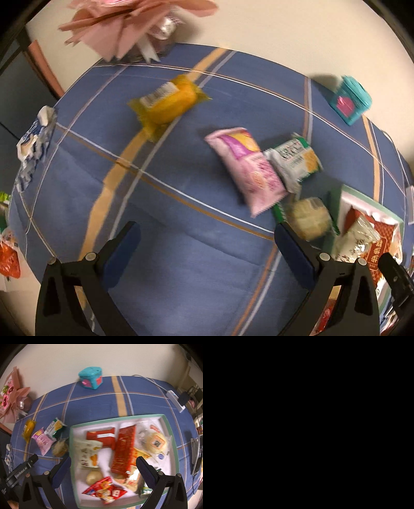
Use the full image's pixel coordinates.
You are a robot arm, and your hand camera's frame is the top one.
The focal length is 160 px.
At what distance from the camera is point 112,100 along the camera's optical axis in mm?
250

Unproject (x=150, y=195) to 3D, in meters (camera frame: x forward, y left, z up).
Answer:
(0.184, 0.068, -0.022)

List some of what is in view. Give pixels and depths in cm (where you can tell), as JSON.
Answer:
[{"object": "pink packet", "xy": [248, 171], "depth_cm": 15.7}, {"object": "tray", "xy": [336, 207], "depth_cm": 15.2}, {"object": "pale round cake", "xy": [309, 217], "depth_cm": 14.6}, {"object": "crumpled blue-white wrapper", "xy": [34, 150]}, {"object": "green-and-white packet", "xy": [295, 160], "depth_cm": 17.1}, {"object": "pink bouquet", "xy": [124, 26]}]

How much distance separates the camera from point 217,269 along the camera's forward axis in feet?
0.508

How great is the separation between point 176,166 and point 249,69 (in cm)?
26.0

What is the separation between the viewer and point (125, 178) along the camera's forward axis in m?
0.191

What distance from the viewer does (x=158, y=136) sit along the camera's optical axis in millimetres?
213

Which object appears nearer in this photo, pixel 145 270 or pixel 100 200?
pixel 145 270

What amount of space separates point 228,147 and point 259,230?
0.328ft

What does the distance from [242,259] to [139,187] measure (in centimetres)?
14.9

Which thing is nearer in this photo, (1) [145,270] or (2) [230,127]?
(1) [145,270]

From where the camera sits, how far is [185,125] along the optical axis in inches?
8.61

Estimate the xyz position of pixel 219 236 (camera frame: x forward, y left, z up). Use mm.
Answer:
(168, -15, -66)

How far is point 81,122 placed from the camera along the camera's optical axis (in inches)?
9.27

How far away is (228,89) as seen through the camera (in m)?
0.244

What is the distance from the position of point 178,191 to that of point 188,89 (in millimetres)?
144

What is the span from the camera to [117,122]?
0.742 ft

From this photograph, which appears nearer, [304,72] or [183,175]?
[183,175]
